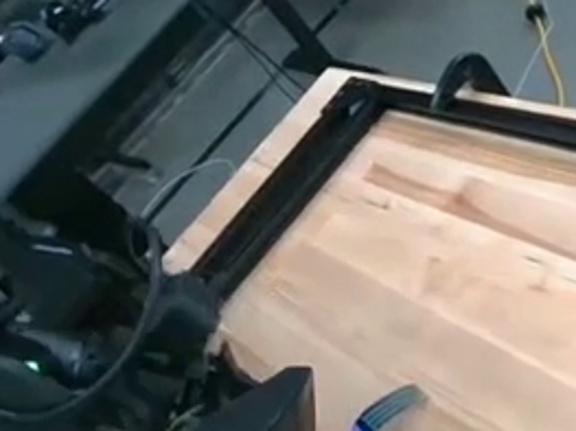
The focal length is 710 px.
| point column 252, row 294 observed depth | 30 inches. |
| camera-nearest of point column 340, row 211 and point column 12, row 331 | Point column 12, row 331. |
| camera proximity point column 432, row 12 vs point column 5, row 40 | Point column 5, row 40. |
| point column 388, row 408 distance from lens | 21 inches. |
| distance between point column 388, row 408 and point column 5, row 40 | 46 inches. |
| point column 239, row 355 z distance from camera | 28 inches. |
